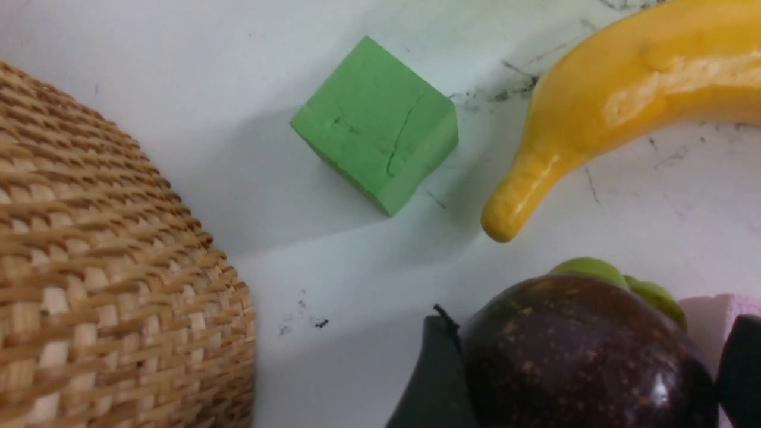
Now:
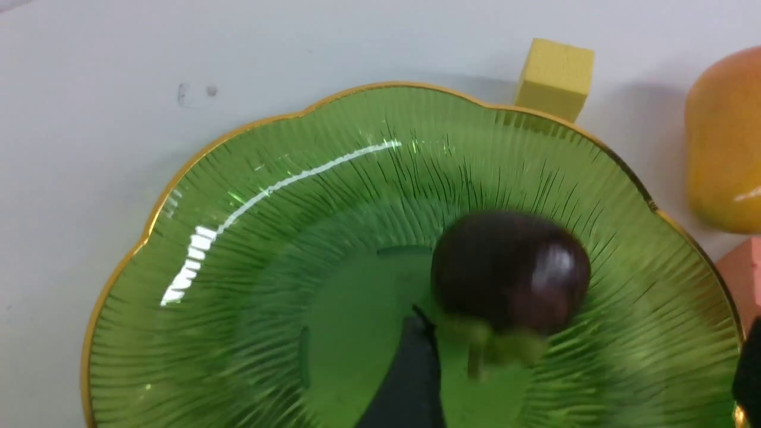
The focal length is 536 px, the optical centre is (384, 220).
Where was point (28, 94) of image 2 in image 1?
out of view
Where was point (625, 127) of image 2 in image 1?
out of view
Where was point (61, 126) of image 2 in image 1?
out of view
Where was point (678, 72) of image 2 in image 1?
out of view
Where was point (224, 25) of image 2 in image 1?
out of view
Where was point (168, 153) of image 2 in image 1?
out of view
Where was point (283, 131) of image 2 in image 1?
out of view
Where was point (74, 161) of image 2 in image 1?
out of view
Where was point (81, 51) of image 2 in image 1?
out of view
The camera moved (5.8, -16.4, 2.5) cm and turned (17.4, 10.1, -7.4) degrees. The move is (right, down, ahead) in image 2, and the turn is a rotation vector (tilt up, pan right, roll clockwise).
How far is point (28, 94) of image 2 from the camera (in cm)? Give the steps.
In image 1: out of view, so can't triangulate
Depth by eye ≈ 30.6 cm
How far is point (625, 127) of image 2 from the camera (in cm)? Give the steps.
In image 1: out of view, so can't triangulate
Depth by eye ≈ 30.0 cm
